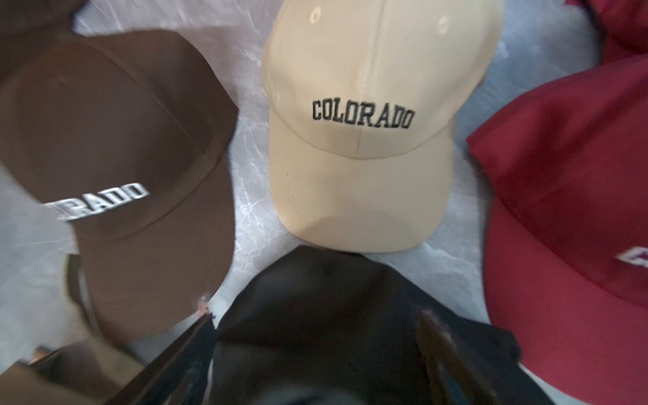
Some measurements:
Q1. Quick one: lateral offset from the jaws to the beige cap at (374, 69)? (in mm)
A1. Right by 36 millimeters

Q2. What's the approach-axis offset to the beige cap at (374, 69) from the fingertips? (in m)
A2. Approximately 0.102 meters

